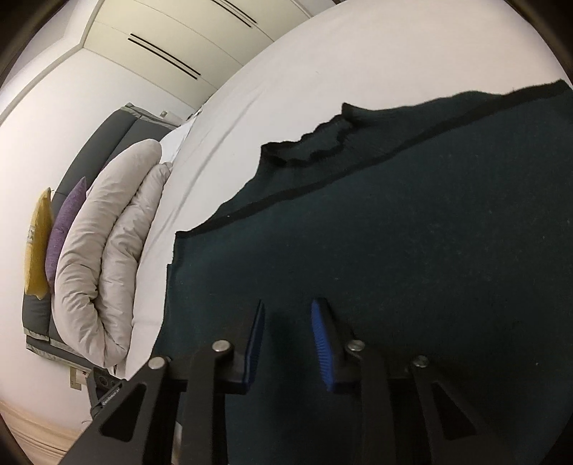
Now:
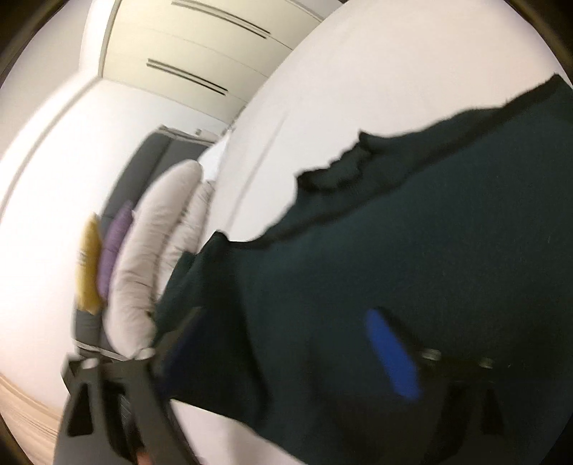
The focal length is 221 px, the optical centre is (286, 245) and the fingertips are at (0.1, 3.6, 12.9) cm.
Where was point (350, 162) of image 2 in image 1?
[328, 134]
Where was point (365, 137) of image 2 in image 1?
[350, 109]
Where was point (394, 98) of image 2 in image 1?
[384, 82]
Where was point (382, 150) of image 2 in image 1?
[368, 122]
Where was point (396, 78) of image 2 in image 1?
[388, 66]
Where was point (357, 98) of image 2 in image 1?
[341, 81]
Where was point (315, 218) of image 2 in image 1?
[281, 193]
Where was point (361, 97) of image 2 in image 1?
[346, 80]
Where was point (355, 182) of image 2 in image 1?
[333, 154]
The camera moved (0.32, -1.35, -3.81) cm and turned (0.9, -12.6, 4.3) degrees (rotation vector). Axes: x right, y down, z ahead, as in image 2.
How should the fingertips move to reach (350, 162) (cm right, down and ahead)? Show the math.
In image 1: (328, 134)
Lens distortion: too large to triangulate
Depth ≈ 19.2 cm
Right of the camera ≈ 6.1 cm
Down from the camera ≈ -7.8 cm
From the fingertips = (right, down, depth) - fingertips = (6.1, -7.8, 19.2) - (0.1, 3.6, 12.9) = (6.0, -11.4, 6.3) cm
If I closed now, would that point be between the fingertips? no
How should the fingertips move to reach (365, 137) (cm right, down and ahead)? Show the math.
In image 1: (350, 109)
Lens distortion: too large to triangulate
Depth ≈ 17.7 cm
Right of the camera ≈ 7.3 cm
Down from the camera ≈ -10.0 cm
From the fingertips = (right, down, depth) - fingertips = (7.3, -10.0, 17.7) - (0.1, 3.6, 12.9) = (7.2, -13.6, 4.8) cm
If I closed now, would that point be between the fingertips? no
